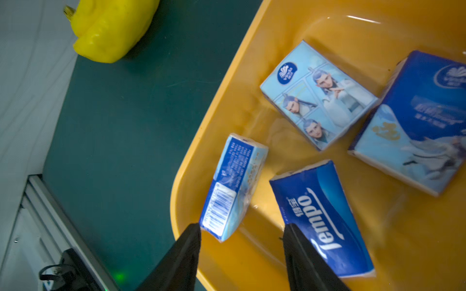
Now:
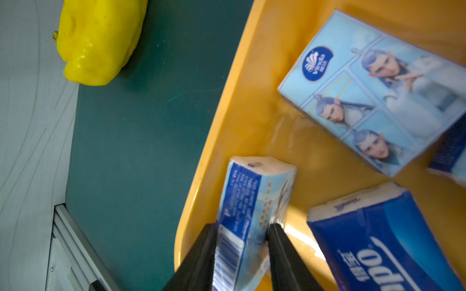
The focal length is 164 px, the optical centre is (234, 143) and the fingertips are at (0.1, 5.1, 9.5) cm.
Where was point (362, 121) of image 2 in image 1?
[309, 113]
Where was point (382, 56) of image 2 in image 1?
[324, 75]
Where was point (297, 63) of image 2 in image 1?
[274, 71]
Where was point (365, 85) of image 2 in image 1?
[313, 91]
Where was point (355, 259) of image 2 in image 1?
[296, 202]
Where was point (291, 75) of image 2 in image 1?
[269, 78]
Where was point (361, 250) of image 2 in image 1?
[300, 196]
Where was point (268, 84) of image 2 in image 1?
[253, 82]
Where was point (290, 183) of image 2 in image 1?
[265, 158]
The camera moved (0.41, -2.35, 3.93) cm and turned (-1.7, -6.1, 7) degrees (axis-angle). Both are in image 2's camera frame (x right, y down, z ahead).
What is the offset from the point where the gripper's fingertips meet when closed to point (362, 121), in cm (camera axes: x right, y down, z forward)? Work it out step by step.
In image 1: (309, 113)
Lens distortion: small
Without the rotation = (309, 113) rotated by (1.7, 6.1, -7) degrees = (327, 95)
Parallax in x = 327 − 362 = -35 px
Pixels from centre = 327 − 234 = 93 px
Depth = (focal length × move right − pixels from centre × move ahead) / parallax = (164 × 0.41 − 93 × 3.93) / (-35) = (67.24 − 365.49) / (-35) = -298.25 / (-35) = 8.5 cm
Right of the camera = (x − centre x) × depth / focal length = (362 − 234) × 8.5 / 164 = 6.6 cm
Down from the camera = (y − centre y) × depth / focal length = (121 − 143) × 8.5 / 164 = -1.1 cm
Offset = (right, down, depth) − fingertips = (6.6, -1.1, 8.5) − (0.1, 5.1, 9.5) = (6.5, -6.2, -1.0) cm
If I closed now, would that point be between the fingertips? no
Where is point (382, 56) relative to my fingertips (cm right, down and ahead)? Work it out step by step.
In image 1: (324, 75)
Lens distortion: small
Without the rotation = (324, 75) rotated by (1.7, 6.1, -7) degrees = (339, 52)
Parallax in x = 339 − 382 = -43 px
Pixels from centre = 339 − 234 = 105 px
Depth = (focal length × move right − pixels from centre × move ahead) / parallax = (164 × 0.41 − 105 × 3.93) / (-43) = (67.24 − 412.65) / (-43) = -345.41 / (-43) = 8.0 cm
Right of the camera ≈ 7.3 cm
Down from the camera ≈ -4.0 cm
Offset = (right, down, depth) − fingertips = (7.3, -4.0, 8.0) − (0.1, 5.1, 9.5) = (7.2, -9.1, -1.5) cm
If I closed now, would that point be between the fingertips? no
